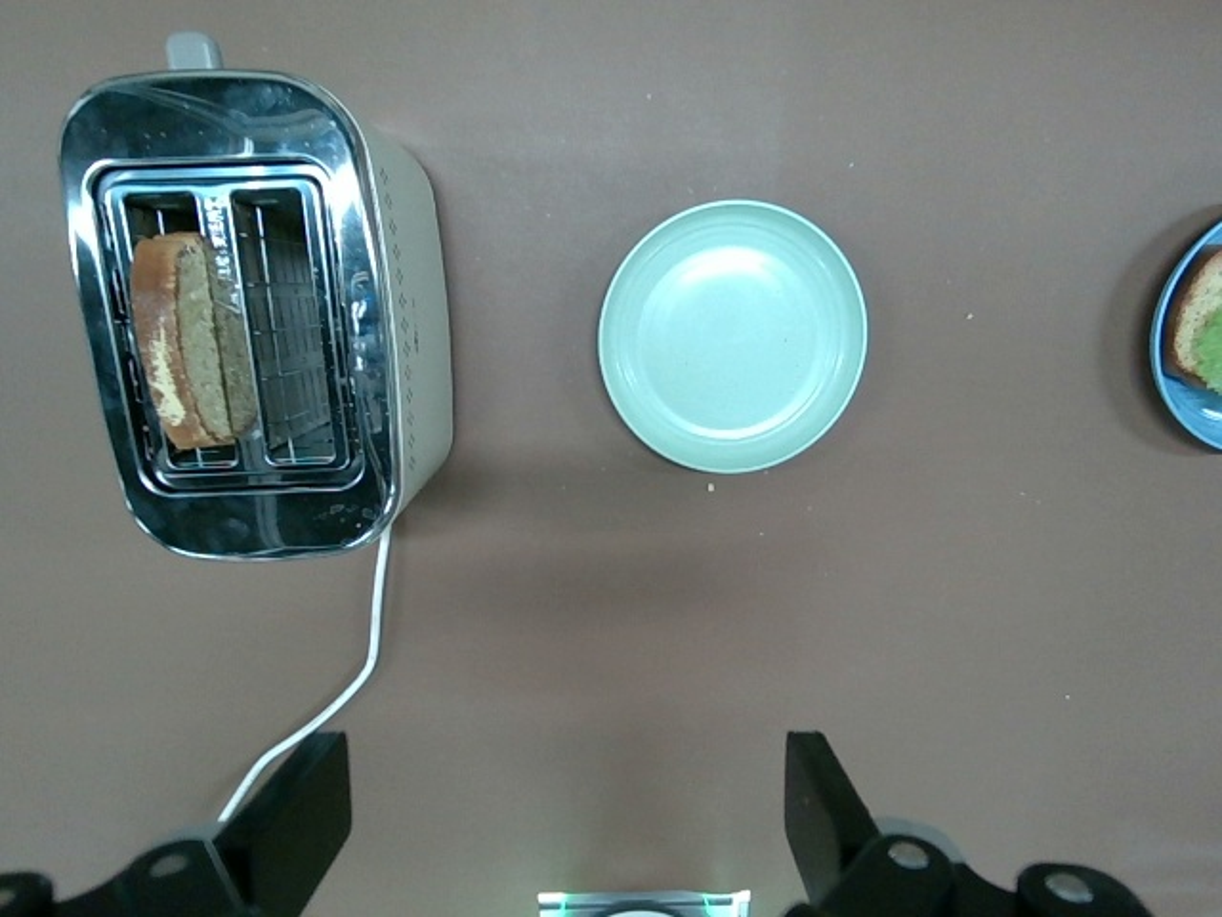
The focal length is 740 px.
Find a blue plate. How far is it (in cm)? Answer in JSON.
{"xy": [732, 329], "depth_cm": 56.0}
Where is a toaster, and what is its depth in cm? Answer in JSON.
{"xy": [316, 211], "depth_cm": 36.3}
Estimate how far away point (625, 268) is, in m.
0.533
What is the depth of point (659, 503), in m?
0.597
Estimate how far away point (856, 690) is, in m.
0.642
